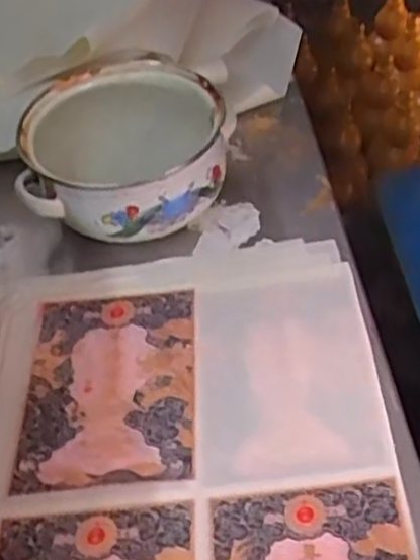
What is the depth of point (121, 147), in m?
0.50
